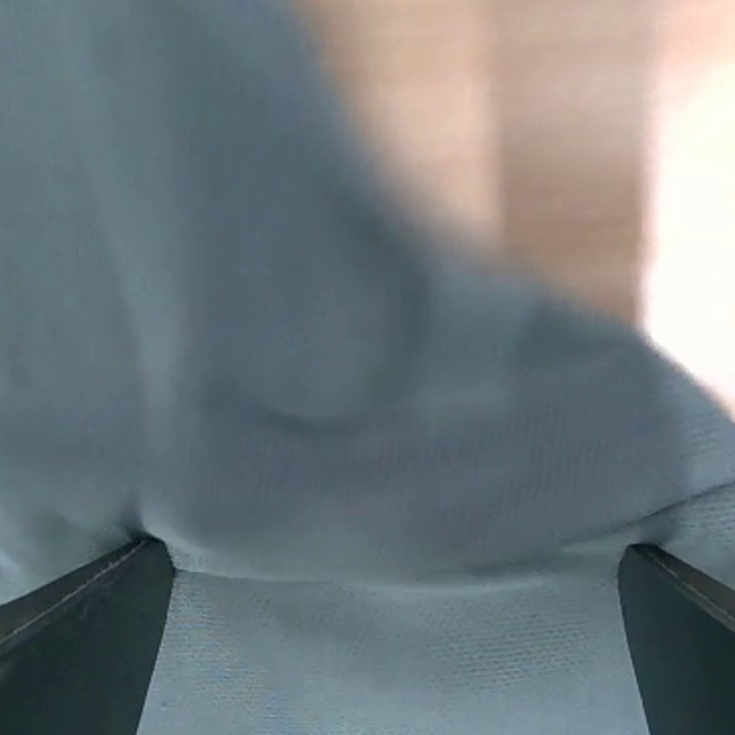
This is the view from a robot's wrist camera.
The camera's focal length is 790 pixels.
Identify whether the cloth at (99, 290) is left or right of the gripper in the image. left
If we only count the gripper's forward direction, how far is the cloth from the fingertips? roughly 2.1 cm
